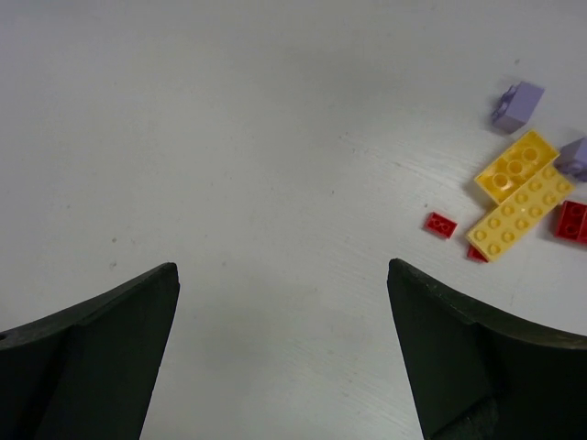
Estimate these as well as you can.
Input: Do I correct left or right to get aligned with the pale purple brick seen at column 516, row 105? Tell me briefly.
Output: Right for the pale purple brick seen at column 516, row 105.
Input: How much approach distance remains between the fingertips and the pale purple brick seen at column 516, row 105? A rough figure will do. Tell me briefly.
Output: About 18 cm.
